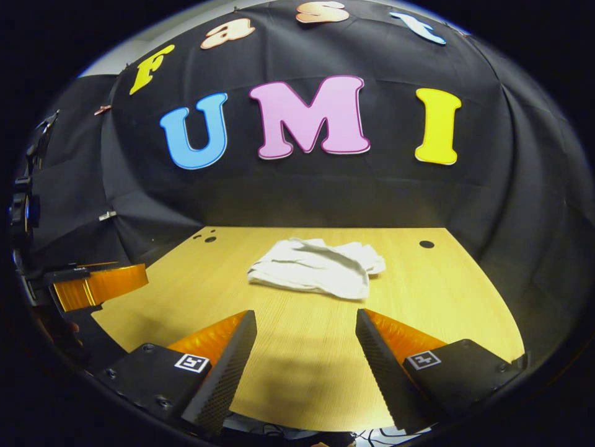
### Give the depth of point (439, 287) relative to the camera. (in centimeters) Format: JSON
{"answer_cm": 39.0}

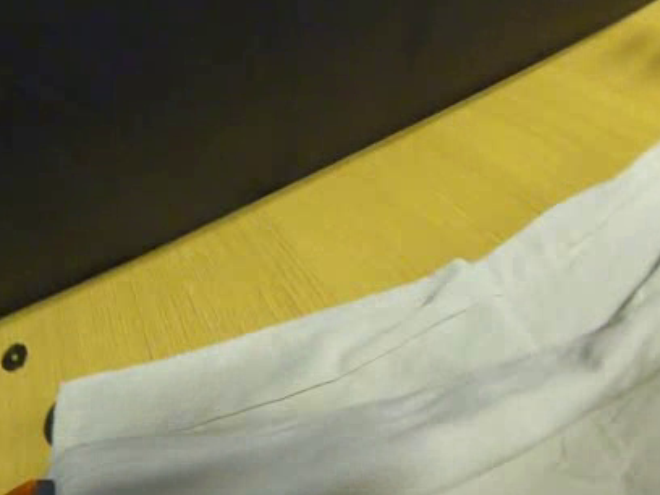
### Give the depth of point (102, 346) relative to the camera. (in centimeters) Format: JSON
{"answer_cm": 31.9}

